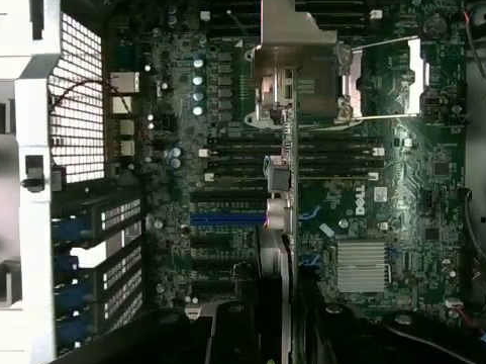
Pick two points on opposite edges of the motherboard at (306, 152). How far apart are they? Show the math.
True size ≈ 30.1 cm
Edge pixels: (117, 152), (464, 152)
Apparent size = 464 − 117 = 347 px
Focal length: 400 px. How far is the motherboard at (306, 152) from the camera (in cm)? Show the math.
Depth = focal length × true size ÷ apparent size = 400 × 30.1 ÷ 347 = 34.7 cm
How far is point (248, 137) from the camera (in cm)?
35.0
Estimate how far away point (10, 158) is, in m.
0.37
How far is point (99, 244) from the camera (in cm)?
26.2
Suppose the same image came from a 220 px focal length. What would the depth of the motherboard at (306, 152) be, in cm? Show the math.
Depth = focal length × true size ÷ apparent size = 220 × 30.1 ÷ 347 = 19.1 cm
